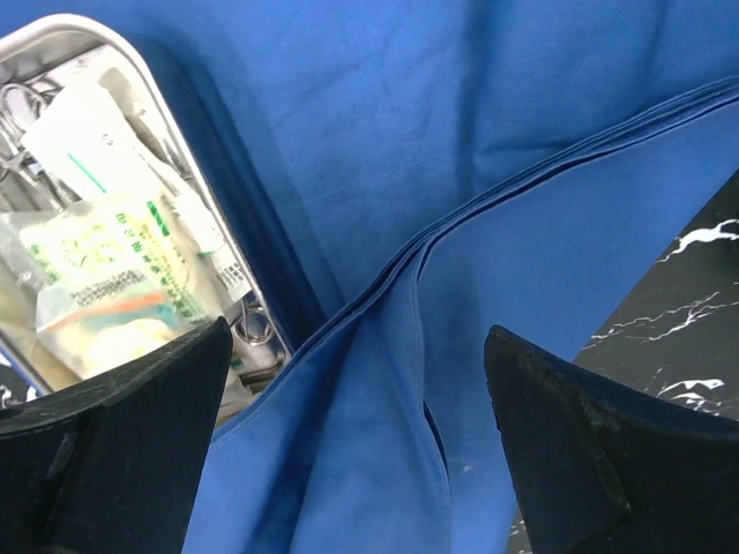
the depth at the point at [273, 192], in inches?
About 9.2 in

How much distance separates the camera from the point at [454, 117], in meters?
About 0.208 m

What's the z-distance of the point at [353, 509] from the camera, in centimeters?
About 21.0 cm

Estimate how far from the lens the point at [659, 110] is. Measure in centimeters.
About 17.7 cm

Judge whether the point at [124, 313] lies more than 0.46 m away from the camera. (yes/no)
No

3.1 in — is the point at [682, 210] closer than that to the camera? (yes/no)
No

